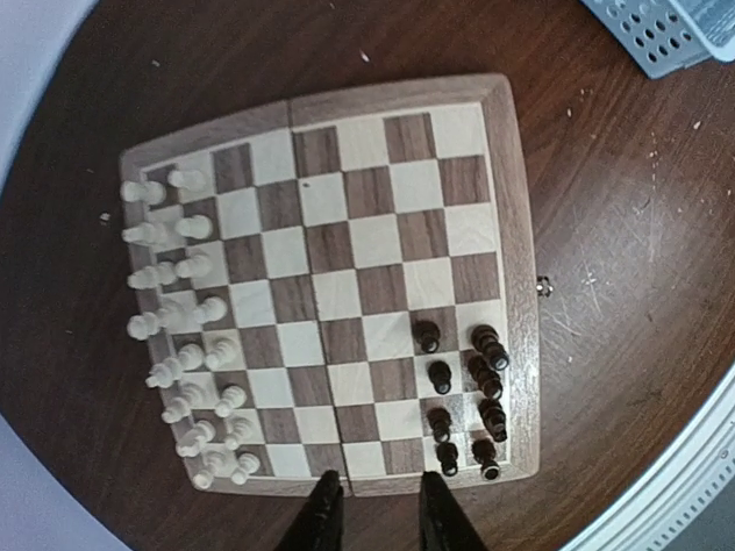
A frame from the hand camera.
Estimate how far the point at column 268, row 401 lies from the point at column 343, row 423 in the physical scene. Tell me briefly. 0.056 metres or so.
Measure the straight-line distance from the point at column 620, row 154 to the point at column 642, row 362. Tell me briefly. Best guess: 0.164 metres.
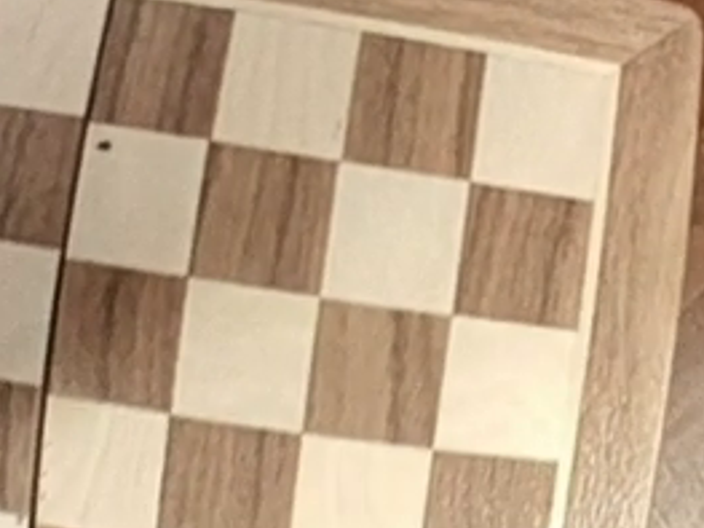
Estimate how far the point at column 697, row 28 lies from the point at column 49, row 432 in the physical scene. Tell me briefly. 0.182 metres or so.
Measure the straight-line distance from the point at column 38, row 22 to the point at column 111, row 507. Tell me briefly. Best guess: 0.112 metres.
